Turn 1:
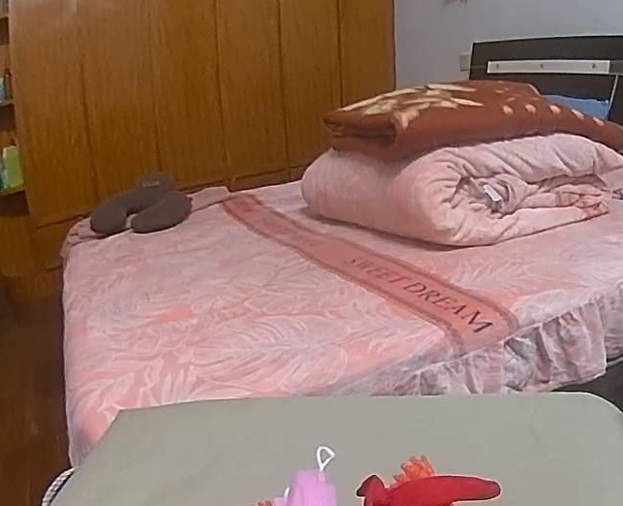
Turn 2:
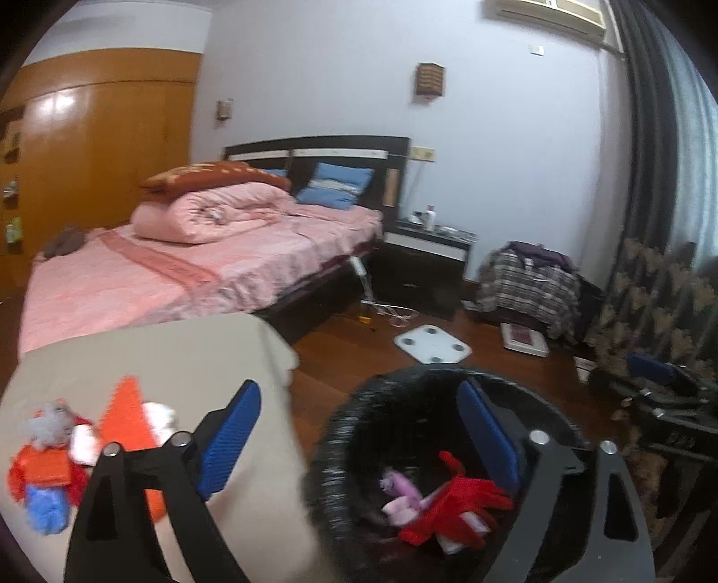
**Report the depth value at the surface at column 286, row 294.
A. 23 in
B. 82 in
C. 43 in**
C

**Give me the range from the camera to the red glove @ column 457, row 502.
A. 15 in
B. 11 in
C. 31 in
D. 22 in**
B

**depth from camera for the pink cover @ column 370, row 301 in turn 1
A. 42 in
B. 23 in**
A

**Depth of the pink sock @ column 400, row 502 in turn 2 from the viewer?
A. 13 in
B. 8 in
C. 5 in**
A

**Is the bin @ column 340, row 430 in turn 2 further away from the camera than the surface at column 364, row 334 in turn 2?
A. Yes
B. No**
B

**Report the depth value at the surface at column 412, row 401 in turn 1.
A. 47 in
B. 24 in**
B

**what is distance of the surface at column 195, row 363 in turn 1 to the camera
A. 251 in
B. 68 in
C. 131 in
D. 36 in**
D

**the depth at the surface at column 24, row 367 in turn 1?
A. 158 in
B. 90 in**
B

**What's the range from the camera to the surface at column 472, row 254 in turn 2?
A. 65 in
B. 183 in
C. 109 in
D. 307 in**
A

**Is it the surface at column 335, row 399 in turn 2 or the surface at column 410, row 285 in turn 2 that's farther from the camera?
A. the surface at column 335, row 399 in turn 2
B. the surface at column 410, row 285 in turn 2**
B

